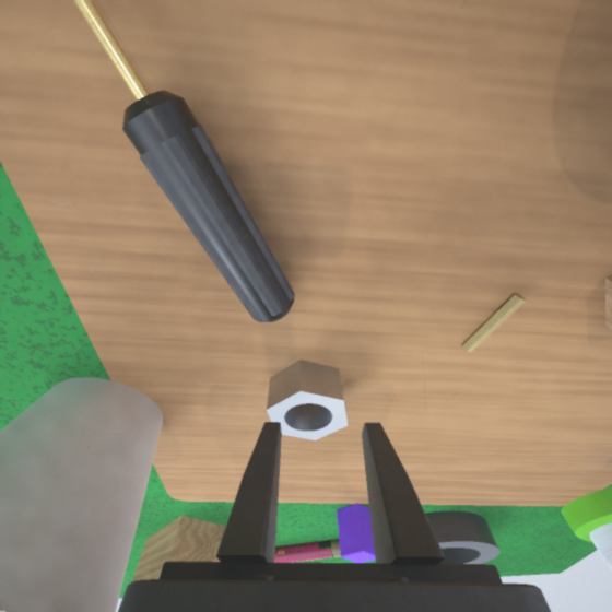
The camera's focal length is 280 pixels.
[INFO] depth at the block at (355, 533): 0.24m
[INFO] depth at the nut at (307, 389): 0.13m
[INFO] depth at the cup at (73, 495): 0.11m
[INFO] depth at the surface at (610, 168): 0.09m
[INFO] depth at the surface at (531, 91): 0.08m
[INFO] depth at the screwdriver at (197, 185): 0.08m
